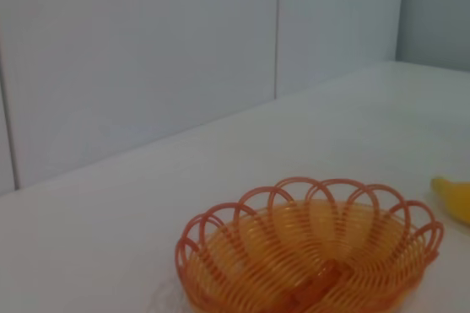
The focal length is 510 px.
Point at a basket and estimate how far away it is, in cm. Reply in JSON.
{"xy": [310, 255], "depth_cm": 34.9}
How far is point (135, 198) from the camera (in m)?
0.454
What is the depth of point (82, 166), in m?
0.517
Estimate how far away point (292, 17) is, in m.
0.706
